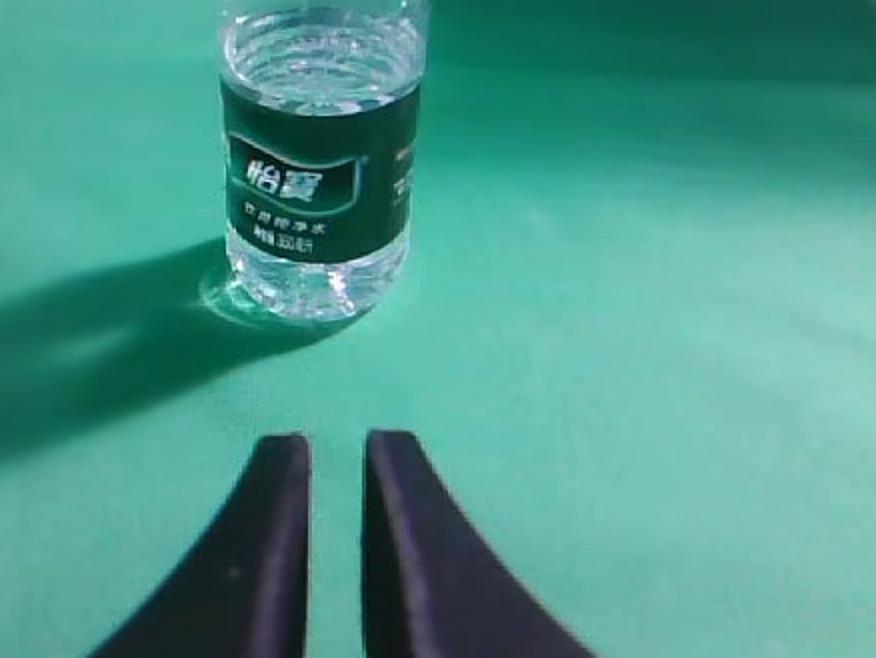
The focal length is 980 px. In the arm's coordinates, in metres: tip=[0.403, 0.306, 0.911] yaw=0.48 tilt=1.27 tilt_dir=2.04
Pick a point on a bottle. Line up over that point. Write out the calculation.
Bottle: pixel (321, 83)
Where the gripper would land: below the picture
Error right in the picture: about -0.004 m
Error up in the picture: about 0.160 m
Picture right, in the arm's axes = (cos(yaw), sin(yaw)) = (cos(0.48), sin(0.48)) = (0.887, 0.462)
Picture up, in the arm's axes = (-sin(yaw), cos(yaw)) = (-0.462, 0.887)
Move = error right * picture right + error up * picture up = -0.004 * (0.887, 0.462) + 0.160 * (-0.462, 0.887) = (-0.077, 0.140) m
New position = tip + move = (0.403, 0.306) + (-0.077, 0.140) = (0.326, 0.446) m
Length of the move = sqrt((-0.077)^2 + 0.140^2) = 0.160 m
Lined up already (within 0.02 m)? 0.160 >= 0.02, so no
